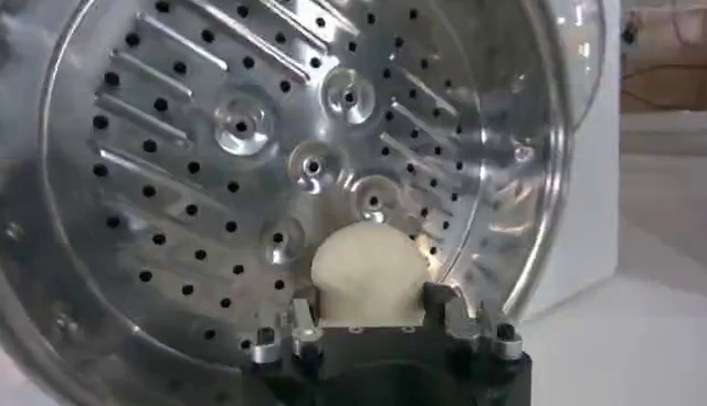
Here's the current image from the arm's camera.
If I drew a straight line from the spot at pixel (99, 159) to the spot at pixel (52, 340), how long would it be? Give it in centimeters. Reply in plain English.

Around 9.1 centimetres.

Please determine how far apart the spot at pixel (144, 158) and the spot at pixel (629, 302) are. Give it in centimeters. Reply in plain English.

Approximately 69.8 centimetres.

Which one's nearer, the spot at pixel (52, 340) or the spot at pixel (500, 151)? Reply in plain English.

I'd say the spot at pixel (52, 340).

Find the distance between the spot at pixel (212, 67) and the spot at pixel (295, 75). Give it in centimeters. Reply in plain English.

Somewhere around 4.8 centimetres.

